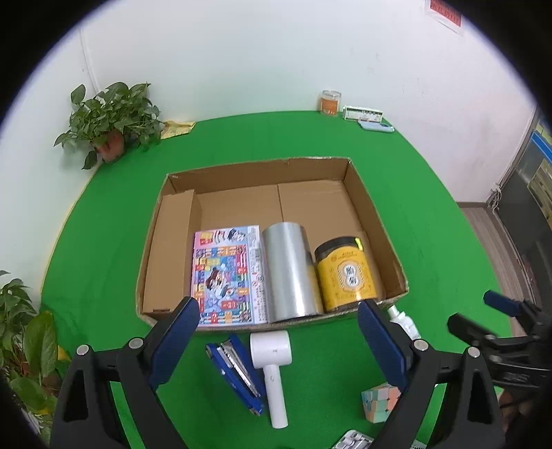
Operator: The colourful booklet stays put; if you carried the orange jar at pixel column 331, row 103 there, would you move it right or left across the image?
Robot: left
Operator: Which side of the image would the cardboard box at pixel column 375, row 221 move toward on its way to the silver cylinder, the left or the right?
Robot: left
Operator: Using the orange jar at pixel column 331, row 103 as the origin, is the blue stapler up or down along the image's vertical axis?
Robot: down
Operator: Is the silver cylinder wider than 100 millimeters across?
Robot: no
